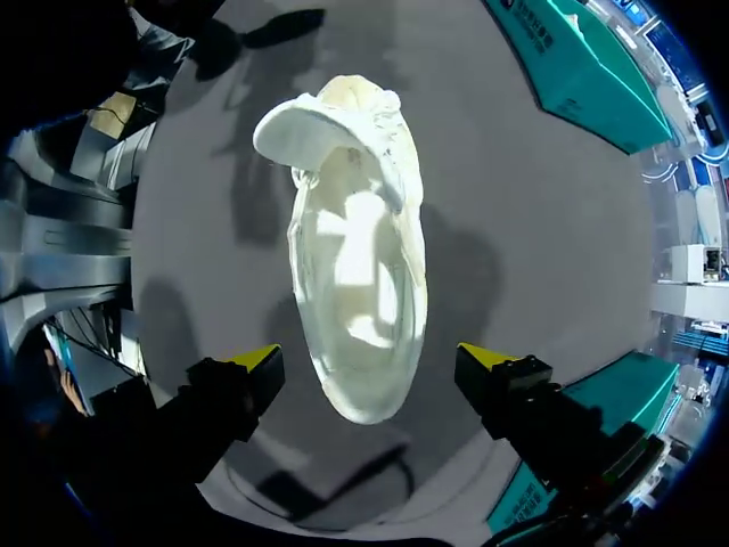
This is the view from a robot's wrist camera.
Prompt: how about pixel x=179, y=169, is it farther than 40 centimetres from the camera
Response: No

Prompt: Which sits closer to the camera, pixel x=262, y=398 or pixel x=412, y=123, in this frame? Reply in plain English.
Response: In this photo, of pixel x=262, y=398 and pixel x=412, y=123, the one closer to the camera is pixel x=262, y=398.

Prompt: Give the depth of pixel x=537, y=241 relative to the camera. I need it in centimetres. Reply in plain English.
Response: Pixel x=537, y=241 is at a depth of 23.3 centimetres.

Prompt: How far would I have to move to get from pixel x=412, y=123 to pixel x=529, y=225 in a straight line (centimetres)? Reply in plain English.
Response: distance from pixel x=412, y=123 to pixel x=529, y=225 is roughly 17.5 centimetres

